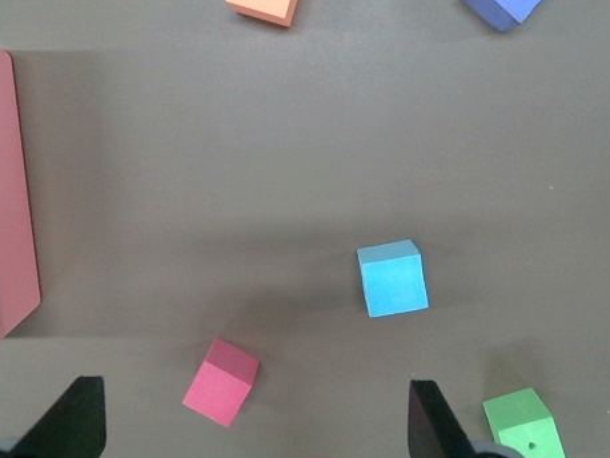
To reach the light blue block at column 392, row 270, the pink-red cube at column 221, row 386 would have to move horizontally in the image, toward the right.
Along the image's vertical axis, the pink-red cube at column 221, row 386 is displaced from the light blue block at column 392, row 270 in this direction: down.
